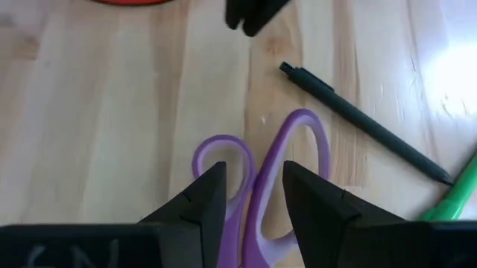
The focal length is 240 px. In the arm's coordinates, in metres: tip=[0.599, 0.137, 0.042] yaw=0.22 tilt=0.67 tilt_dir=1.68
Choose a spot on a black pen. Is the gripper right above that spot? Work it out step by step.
Black pen: at (358, 118)
Where the gripper would land: (249, 184)
Gap right in the picture ~ 0.080 m
Gap up in the picture ~ 0.048 m
Picture right, in the arm's axes = (cos(yaw), sin(yaw)) = (cos(0.22), sin(0.22)) = (0.976, 0.218)
Picture up, in the arm's axes = (-sin(yaw), cos(yaw)) = (-0.218, 0.976)
Move = gap right * picture right + gap up * picture up = 0.080 * (0.976, 0.218) + 0.048 * (-0.218, 0.976) = (0.068, 0.064) m
Goal = tip + move = (0.599, 0.137) + (0.068, 0.064) = (0.667, 0.201) m
Distance to move = sqrt(0.068**2 + 0.064**2) = 0.093 m
Lined up (within 0.02 m)? 0.093 >= 0.02, so no
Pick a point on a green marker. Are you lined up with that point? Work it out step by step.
Green marker: at (455, 197)
Where the gripper would land: (249, 184)
Gap right in the picture ~ 0.145 m
Gap up in the picture ~ -0.007 m
Picture right, in the arm's axes = (cos(yaw), sin(yaw)) = (cos(0.22), sin(0.22)) = (0.976, 0.218)
Picture up, in the arm's axes = (-sin(yaw), cos(yaw)) = (-0.218, 0.976)
Move = gap right * picture right + gap up * picture up = 0.145 * (0.976, 0.218) + (-0.007) * (-0.218, 0.976) = (0.143, 0.025) m
Goal = tip + move = (0.599, 0.137) + (0.143, 0.025) = (0.742, 0.162) m
Distance to move = sqrt(0.143**2 + 0.025**2) = 0.145 m
Lined up (within 0.02 m)? 0.145 >= 0.02, so no
